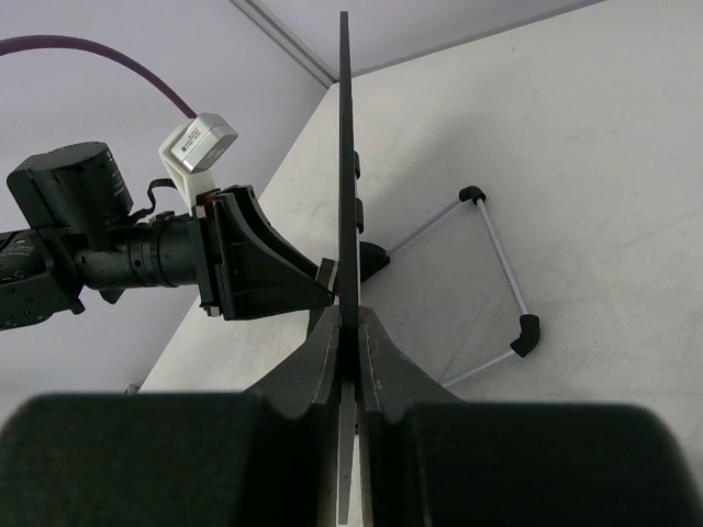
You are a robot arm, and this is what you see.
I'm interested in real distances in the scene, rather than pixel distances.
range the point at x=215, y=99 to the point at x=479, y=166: 0.57 metres
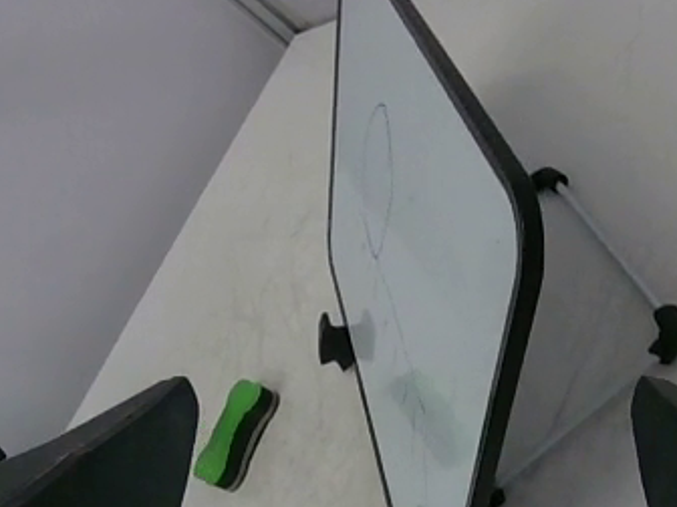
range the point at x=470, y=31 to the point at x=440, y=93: 0.39 metres
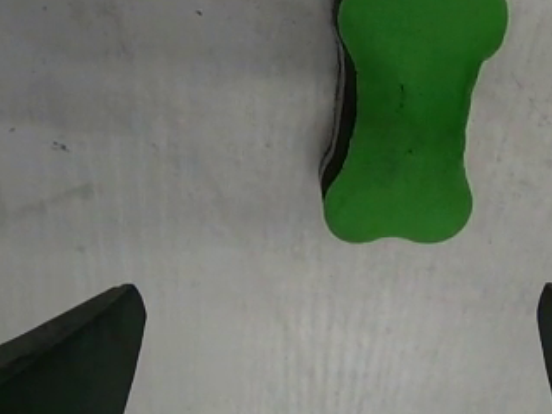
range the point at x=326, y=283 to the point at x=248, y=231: 0.03 metres
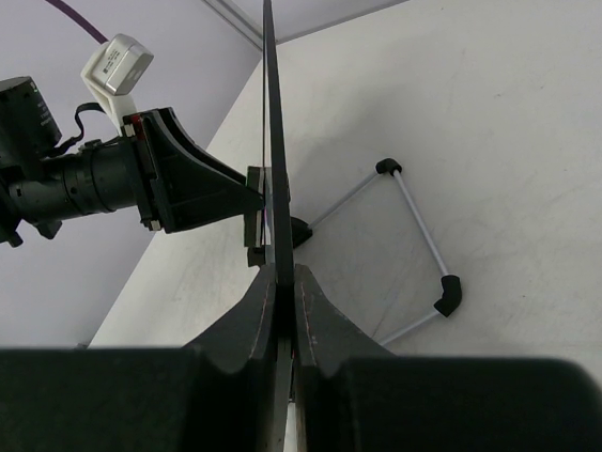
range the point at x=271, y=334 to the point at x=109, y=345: 0.70 metres
